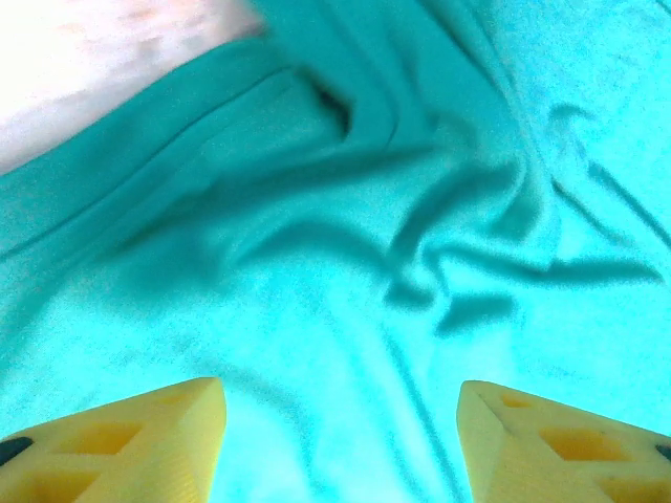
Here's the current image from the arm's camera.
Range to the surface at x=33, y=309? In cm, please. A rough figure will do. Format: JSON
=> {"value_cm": 10}
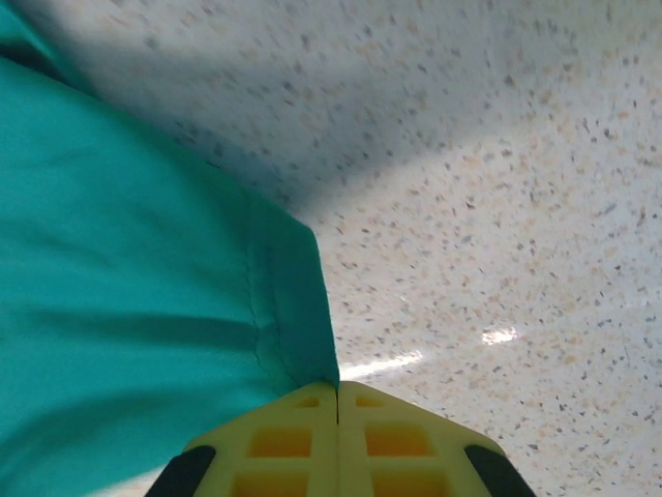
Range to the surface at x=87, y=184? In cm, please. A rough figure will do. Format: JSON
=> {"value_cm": 16}
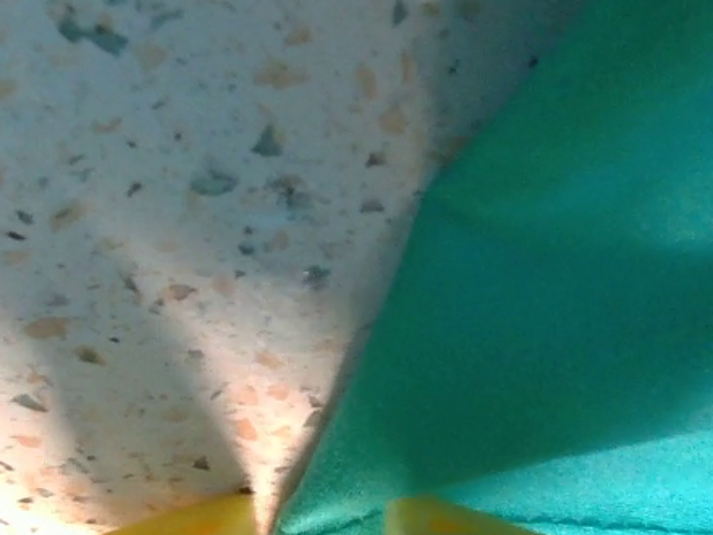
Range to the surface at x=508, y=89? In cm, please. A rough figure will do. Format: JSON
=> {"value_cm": 6}
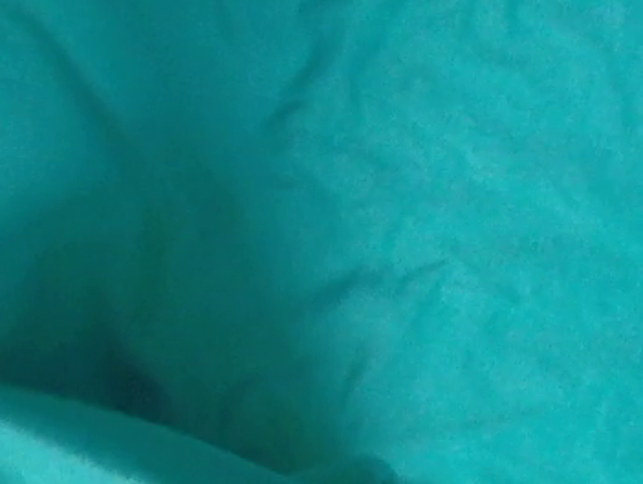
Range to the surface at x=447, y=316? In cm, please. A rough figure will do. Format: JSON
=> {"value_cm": 23}
